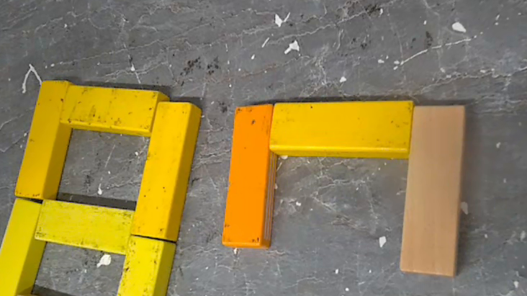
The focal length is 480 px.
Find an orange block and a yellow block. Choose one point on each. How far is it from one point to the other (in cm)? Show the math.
Orange block: at (253, 161), depth ~ 31.2 cm
Yellow block: at (364, 128), depth ~ 29.1 cm
Offset across the image ~ 7.2 cm
Depth offset = 31.2 - 29.1 = 2.1 cm
Distance = sqrt(offset across the image**2 + depth offset**2) = sqrt(7.2**2 + 2.1**2) = 7.5 cm
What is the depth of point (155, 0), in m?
0.390
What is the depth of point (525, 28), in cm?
28.5
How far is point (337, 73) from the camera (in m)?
0.321
